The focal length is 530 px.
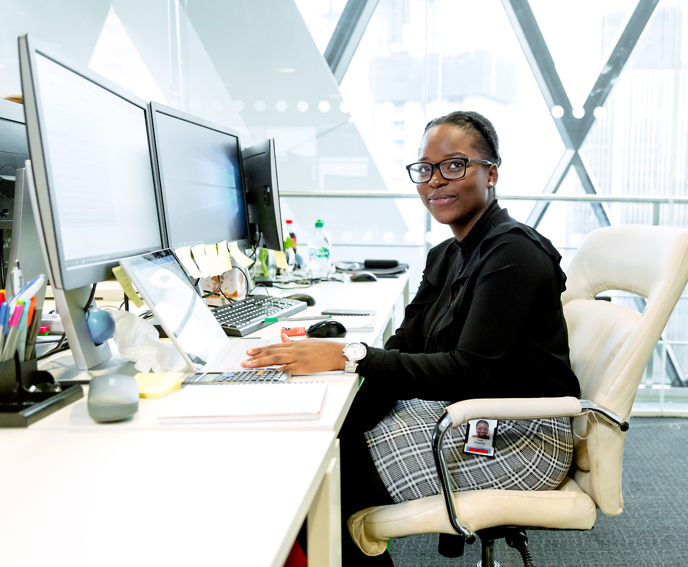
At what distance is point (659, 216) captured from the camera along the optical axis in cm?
303

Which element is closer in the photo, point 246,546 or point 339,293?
point 246,546

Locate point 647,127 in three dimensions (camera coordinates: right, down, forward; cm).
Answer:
(169, -87, 298)

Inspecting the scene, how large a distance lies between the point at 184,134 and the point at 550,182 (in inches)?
97.0

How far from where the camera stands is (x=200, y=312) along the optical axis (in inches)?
45.6

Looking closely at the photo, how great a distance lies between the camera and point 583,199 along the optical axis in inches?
122

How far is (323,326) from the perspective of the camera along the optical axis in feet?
3.99

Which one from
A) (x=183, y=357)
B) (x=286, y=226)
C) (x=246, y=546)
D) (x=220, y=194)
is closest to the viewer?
(x=246, y=546)

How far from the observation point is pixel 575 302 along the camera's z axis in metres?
1.29

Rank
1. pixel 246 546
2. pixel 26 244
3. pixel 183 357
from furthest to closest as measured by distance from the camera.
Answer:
pixel 26 244, pixel 183 357, pixel 246 546

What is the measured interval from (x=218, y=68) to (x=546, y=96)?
6.70 ft

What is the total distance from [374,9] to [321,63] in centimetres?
45

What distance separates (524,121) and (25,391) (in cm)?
306

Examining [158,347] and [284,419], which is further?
[158,347]

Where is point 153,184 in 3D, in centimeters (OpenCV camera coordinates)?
(-46, -24, 128)

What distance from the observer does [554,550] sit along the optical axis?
5.50ft

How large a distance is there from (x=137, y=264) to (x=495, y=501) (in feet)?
2.58

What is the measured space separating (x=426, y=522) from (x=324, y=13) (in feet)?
10.5

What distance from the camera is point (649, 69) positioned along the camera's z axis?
9.69ft

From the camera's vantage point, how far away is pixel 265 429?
28.5 inches

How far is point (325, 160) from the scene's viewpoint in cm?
334

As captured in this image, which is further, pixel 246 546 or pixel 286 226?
pixel 286 226

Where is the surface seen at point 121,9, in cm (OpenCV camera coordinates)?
(-147, -181, 354)
